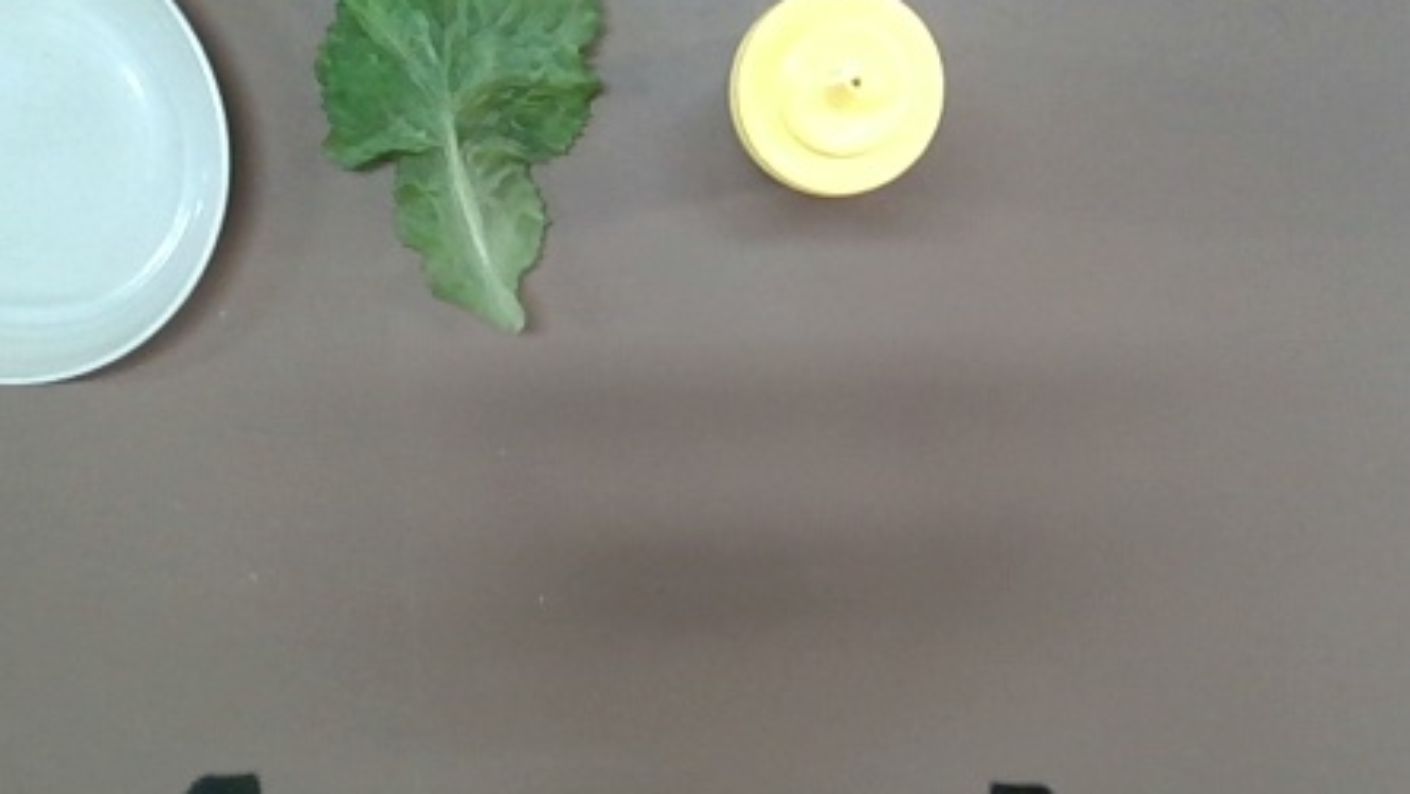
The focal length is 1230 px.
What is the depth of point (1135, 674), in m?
0.568
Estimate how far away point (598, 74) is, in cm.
51.8
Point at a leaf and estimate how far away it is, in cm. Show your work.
Pixel: (452, 68)
Endpoints: (320, 61), (571, 142)
Span in pixels = sqrt((571 - 320)^2 + (142 - 61)^2) = 264 px
Real span ≈ 11.0 cm
Distance from the camera = focal length * real span / span in pixels = 1230 * 11.0 / 264 = 51.2 cm
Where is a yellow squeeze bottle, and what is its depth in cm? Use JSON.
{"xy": [833, 68], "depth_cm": 34.9}
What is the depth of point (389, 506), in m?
0.551
